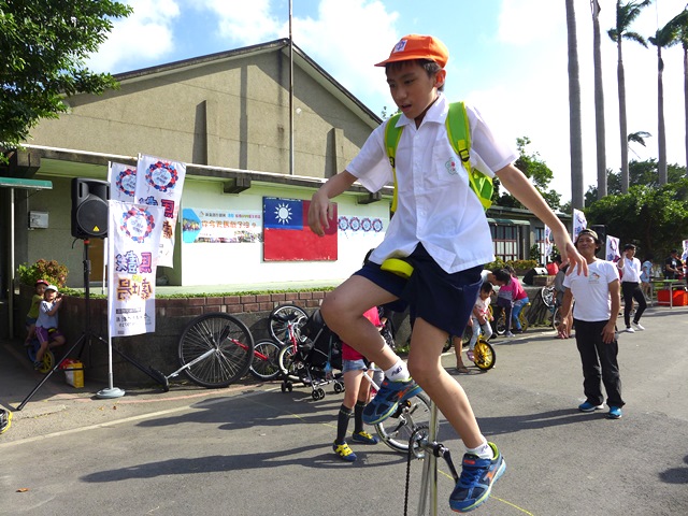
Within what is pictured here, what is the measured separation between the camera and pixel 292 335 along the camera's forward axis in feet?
24.3

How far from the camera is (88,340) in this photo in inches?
292

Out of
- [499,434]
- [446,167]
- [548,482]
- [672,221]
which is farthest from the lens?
[672,221]

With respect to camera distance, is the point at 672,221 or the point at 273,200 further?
the point at 672,221

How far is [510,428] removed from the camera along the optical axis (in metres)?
5.17

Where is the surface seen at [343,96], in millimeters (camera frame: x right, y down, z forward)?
(-22, -6585, 21062)

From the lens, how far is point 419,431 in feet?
9.43

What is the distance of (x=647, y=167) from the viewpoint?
57.6 metres

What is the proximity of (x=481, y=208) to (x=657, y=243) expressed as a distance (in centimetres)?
2384

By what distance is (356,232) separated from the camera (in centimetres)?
1528

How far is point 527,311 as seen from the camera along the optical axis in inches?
514

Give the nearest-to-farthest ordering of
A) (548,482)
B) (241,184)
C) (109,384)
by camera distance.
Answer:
(548,482) → (109,384) → (241,184)

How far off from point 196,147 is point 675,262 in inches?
767

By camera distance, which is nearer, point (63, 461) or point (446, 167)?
point (446, 167)

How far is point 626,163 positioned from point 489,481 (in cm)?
3697

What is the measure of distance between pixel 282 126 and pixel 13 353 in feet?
41.3

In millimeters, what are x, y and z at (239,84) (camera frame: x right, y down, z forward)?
(-3747, -6207, 18500)

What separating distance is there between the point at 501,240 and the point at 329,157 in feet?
33.4

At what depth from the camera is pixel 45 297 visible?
8.31 metres

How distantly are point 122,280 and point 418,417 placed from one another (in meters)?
4.48

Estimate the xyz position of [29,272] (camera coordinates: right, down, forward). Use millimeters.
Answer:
(-6389, 295, 10516)

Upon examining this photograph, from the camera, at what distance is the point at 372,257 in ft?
8.08
